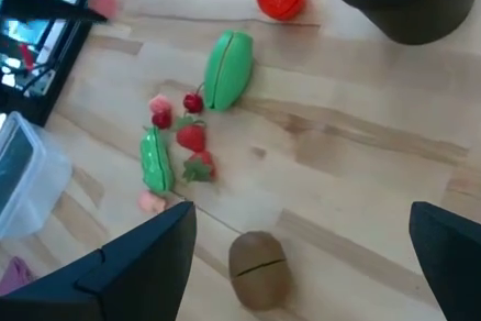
Prompt: Using a depth slice that isolates whichever of the brown kiwi-like ball and the long green pod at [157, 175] is nearer, would the slice contain the long green pod?
A. no
B. yes
Response: A

Prompt: Imagine showing someone this image flipped left-to-right; which object would they see farther right, the long green pod or the brown kiwi-like ball?
A. the long green pod
B. the brown kiwi-like ball
Response: A

Prompt: If this photo were rotated 90 degrees counterclockwise, would the long green pod end up nearer the bottom or top?
A. top
B. bottom
Response: B

Prompt: Dragging both straight at the camera, does the brown kiwi-like ball reach it before the long green pod?
A. no
B. yes
Response: B

